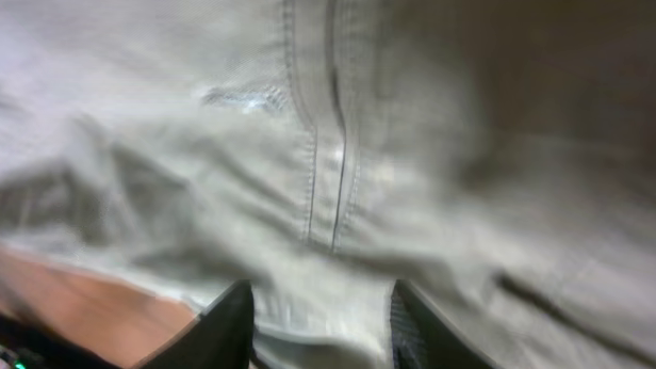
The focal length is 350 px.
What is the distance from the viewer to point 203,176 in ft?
0.503

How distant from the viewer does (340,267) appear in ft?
0.519

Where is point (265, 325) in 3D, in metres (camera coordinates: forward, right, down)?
(0.210, -0.038, 0.086)

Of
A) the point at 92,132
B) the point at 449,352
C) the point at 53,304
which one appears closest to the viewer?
the point at 449,352

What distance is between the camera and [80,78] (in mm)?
141

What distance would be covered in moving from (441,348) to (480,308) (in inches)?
3.46

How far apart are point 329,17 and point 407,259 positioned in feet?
0.309

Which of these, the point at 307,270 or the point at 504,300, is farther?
the point at 307,270

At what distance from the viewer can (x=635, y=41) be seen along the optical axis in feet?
0.250

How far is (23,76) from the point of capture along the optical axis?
5.99 inches

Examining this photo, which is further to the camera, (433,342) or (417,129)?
(417,129)

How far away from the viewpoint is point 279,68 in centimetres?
10.9

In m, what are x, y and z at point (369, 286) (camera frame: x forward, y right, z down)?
(0.159, 0.019, 0.047)

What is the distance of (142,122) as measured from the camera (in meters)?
0.144

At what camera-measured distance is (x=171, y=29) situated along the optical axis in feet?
0.376

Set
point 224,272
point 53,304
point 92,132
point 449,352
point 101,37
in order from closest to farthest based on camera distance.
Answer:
point 449,352
point 101,37
point 92,132
point 224,272
point 53,304

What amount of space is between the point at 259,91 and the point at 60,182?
6.18 inches

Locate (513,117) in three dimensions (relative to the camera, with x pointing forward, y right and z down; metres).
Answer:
(0.094, 0.051, -0.018)

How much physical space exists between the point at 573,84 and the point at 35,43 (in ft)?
0.628

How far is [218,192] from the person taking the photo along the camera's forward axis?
15.6 cm

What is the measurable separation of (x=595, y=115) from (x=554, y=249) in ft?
0.152

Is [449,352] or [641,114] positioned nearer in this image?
[449,352]

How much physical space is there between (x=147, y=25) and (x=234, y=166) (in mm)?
59
